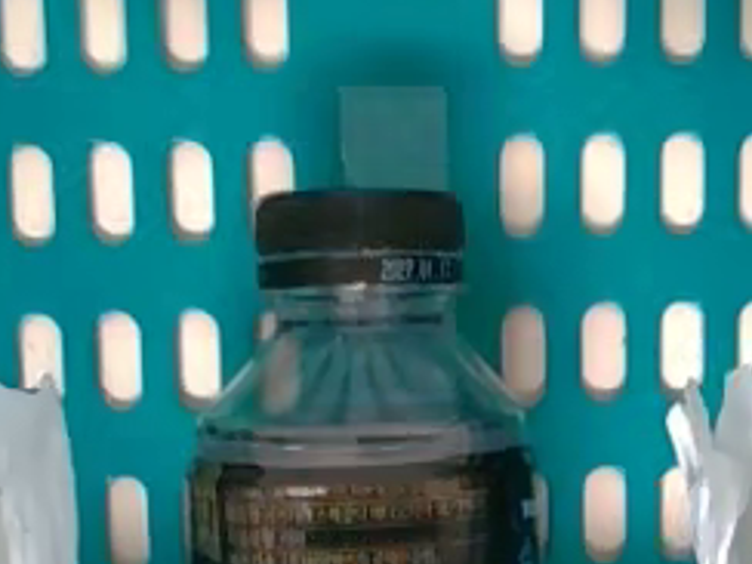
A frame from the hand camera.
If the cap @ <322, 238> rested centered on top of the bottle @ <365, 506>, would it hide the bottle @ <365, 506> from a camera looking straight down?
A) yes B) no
B)

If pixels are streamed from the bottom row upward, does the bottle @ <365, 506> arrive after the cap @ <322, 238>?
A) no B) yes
A)

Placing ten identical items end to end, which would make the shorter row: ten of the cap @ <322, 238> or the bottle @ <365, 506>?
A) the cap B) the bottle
A)

